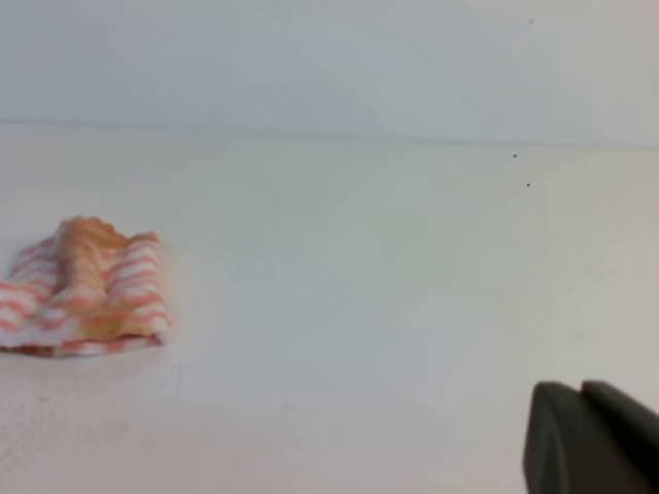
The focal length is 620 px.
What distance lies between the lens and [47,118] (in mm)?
566

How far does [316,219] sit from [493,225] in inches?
5.62

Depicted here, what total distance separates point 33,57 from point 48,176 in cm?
12.0

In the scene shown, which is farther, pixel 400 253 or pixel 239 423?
pixel 400 253

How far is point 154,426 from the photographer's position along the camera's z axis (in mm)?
301

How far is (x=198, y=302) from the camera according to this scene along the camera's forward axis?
14.85 inches

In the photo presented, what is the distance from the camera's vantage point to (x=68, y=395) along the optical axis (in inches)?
12.23

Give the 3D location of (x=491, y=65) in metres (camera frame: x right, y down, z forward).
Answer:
(0.158, -0.183, 0.576)

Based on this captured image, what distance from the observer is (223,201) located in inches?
19.07

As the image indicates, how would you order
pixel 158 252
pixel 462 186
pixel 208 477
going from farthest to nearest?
pixel 462 186 > pixel 158 252 > pixel 208 477

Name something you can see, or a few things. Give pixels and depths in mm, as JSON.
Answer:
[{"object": "rag", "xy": [87, 287], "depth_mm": 342}]

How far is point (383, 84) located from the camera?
1.890 feet

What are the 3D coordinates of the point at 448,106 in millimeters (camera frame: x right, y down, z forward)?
(123, -150, 595)

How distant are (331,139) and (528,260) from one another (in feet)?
0.752

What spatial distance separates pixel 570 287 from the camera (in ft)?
1.451

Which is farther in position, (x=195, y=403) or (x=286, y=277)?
(x=286, y=277)

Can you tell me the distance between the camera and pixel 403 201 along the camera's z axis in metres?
0.514

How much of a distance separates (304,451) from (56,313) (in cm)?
14.5
